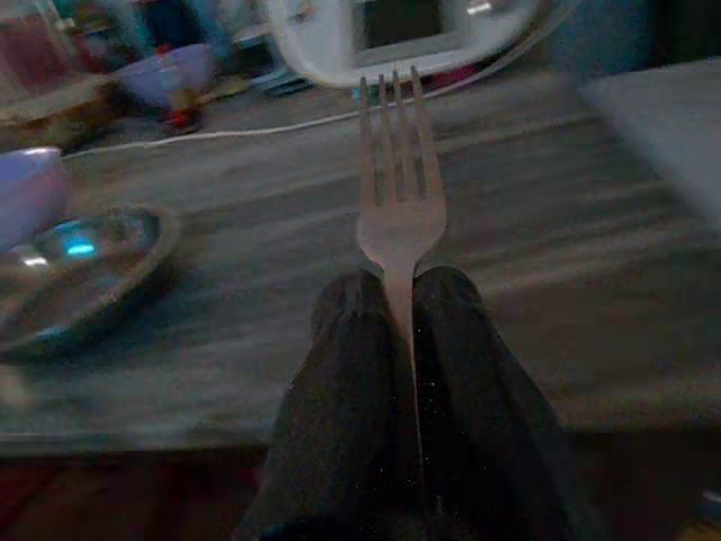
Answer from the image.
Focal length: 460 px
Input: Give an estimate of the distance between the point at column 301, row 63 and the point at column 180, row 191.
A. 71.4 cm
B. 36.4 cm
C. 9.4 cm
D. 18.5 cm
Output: D. 18.5 cm
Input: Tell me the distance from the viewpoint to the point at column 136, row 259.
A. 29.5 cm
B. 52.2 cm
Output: A. 29.5 cm
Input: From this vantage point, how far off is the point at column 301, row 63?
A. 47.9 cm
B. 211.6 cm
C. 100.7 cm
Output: A. 47.9 cm
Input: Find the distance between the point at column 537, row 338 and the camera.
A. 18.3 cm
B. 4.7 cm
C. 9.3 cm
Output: A. 18.3 cm
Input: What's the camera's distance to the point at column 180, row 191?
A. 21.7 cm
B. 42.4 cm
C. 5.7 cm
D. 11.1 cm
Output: B. 42.4 cm
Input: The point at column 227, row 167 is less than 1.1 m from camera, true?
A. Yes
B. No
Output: A. Yes
